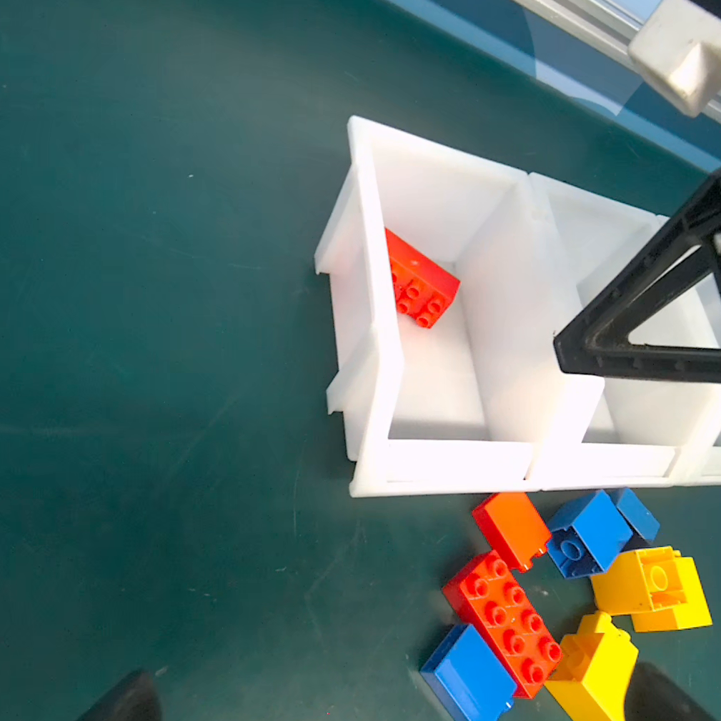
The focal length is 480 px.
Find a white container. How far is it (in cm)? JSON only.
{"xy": [463, 410], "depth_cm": 30.6}
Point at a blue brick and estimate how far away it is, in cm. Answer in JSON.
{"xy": [634, 511], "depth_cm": 29.6}
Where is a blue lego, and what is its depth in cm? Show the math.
Pixel: (467, 678)
Endpoints: (442, 705), (500, 662)
Apparent size = √((500 − 442)² + (705 − 662)²) = 72 px
Real size ≈ 3.4 cm
Distance = focal length × real size ÷ apparent size = 480 × 3.4 ÷ 72 = 22.7 cm
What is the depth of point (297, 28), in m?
0.374
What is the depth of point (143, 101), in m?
0.290
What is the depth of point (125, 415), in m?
0.224
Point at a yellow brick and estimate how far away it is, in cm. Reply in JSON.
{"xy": [587, 684], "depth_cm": 24.3}
